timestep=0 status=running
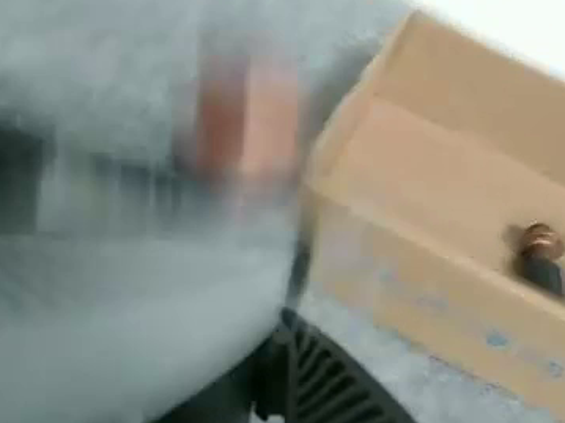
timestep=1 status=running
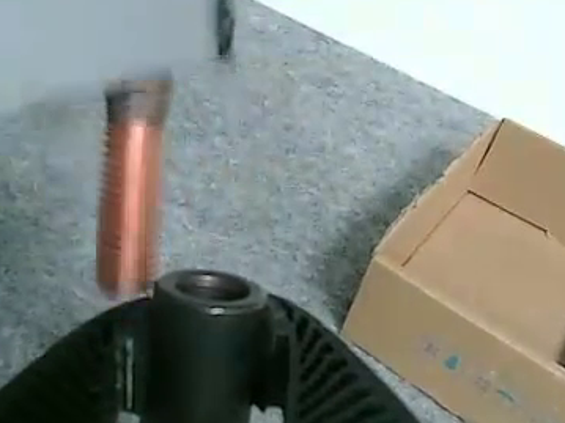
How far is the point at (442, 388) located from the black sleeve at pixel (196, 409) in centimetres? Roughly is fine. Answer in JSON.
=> {"value_cm": 19}
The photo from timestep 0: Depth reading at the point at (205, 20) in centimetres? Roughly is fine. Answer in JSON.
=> {"value_cm": 39}
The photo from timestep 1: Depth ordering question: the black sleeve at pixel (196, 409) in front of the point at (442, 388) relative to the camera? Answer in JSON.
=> {"value": true}
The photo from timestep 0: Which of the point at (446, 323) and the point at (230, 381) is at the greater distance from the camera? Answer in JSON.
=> {"value": "point at (446, 323)"}
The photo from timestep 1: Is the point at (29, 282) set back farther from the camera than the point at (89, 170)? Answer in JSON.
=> {"value": false}
